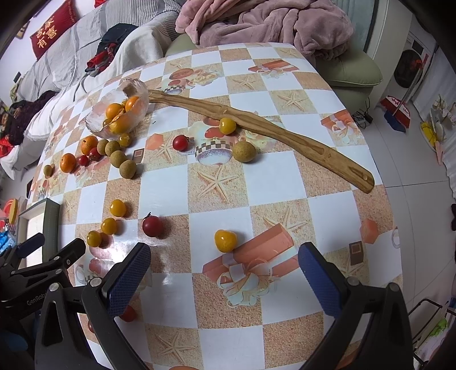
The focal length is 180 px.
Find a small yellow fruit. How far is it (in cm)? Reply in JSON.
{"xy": [225, 239], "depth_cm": 15.6}
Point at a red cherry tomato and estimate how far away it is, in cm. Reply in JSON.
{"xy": [181, 140], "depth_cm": 20.9}
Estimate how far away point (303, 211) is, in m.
0.175
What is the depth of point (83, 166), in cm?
24.5
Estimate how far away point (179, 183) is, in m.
0.204
